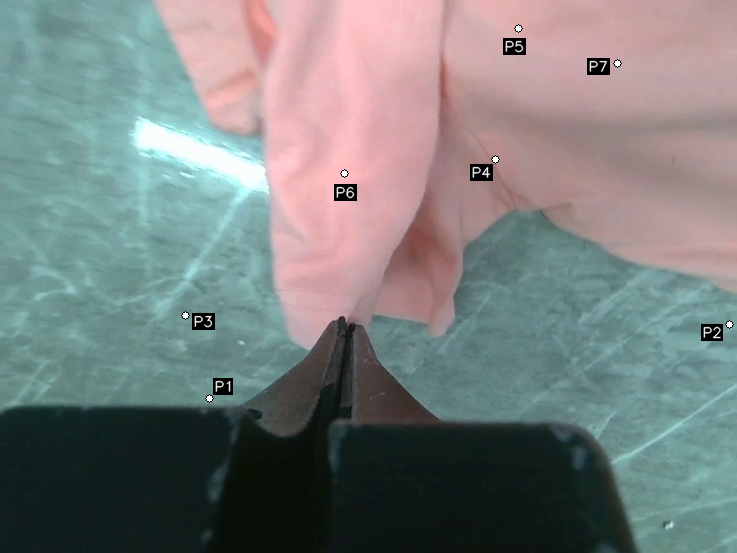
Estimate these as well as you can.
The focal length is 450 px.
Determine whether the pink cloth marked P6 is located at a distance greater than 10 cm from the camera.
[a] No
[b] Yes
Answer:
[b]
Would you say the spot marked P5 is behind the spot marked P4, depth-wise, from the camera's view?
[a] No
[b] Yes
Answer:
[a]
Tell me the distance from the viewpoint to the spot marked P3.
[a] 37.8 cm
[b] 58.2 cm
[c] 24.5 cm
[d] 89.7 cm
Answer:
[c]
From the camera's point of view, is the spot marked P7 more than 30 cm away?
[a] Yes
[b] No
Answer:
[b]
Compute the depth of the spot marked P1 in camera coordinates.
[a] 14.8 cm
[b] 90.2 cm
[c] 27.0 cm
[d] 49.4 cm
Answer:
[c]
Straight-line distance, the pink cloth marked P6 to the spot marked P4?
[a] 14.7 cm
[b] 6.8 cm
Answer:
[b]
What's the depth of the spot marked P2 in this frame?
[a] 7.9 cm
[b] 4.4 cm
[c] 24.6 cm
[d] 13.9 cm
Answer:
[c]
